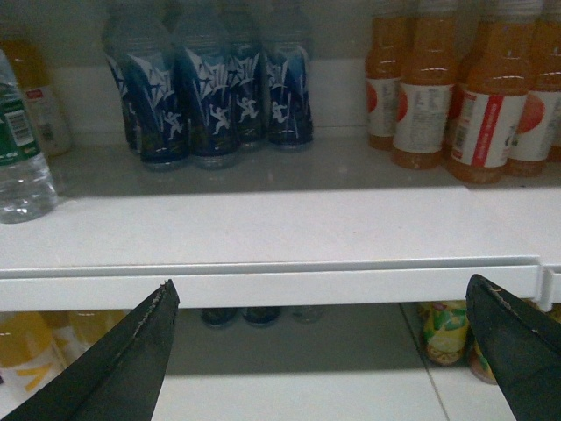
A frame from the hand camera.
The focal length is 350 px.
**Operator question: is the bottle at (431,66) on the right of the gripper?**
Yes

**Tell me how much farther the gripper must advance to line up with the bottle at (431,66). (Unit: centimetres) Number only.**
35.7

